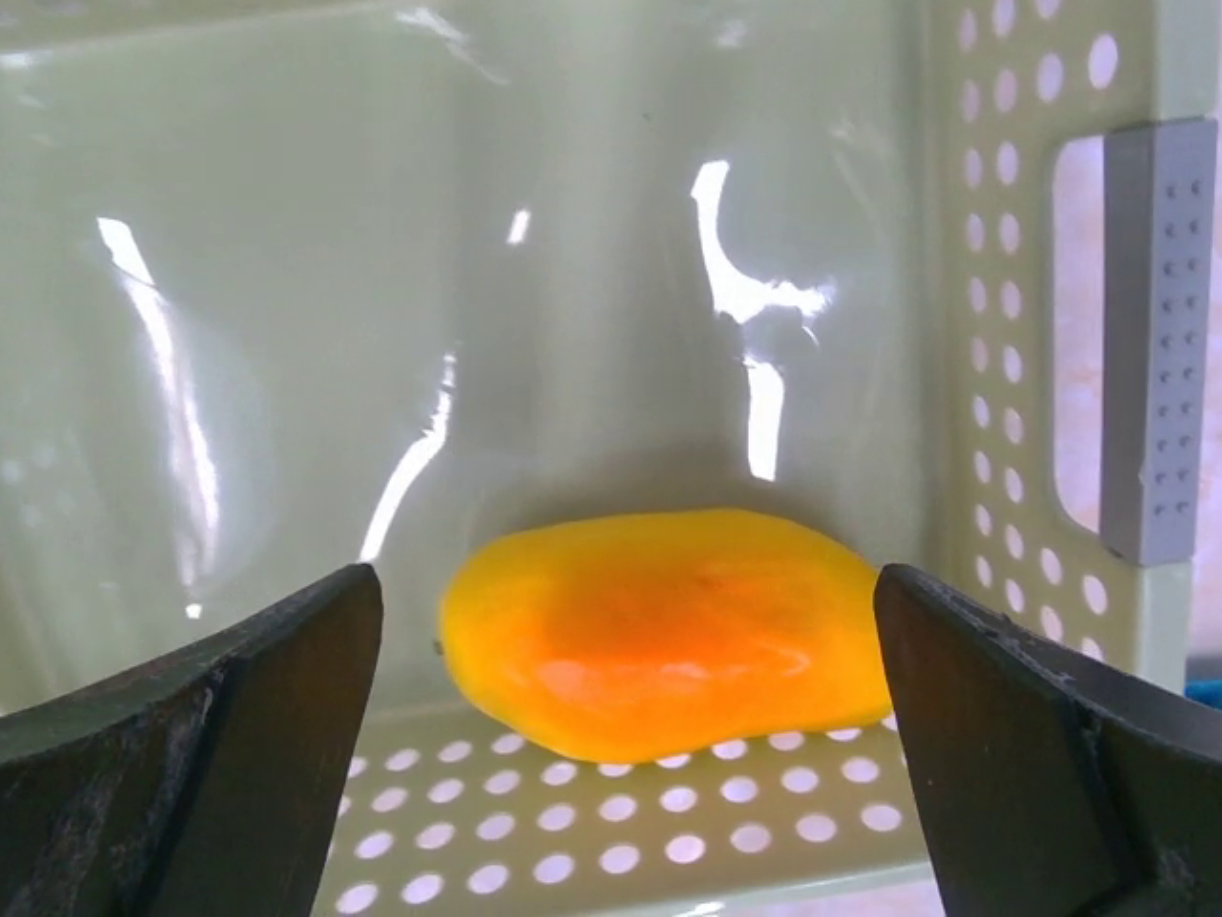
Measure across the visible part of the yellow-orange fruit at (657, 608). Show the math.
Real span ≈ 5.9 cm
Edge pixels: (645, 515), (676, 756)
Span in the image = sqrt((676 - 645)^2 + (756 - 515)^2) = 243 px
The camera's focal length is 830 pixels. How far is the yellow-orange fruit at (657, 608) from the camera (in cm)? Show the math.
Distance = focal length * real span / span in the image = 830 * 5.9 / 243 = 20.2 cm
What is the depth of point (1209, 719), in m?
0.080
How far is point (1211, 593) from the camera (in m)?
0.251
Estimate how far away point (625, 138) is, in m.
0.207
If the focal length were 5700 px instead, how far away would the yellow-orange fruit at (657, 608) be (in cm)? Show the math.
Distance = focal length * real span / span in the image = 5700 * 5.9 / 243 = 138.4 cm
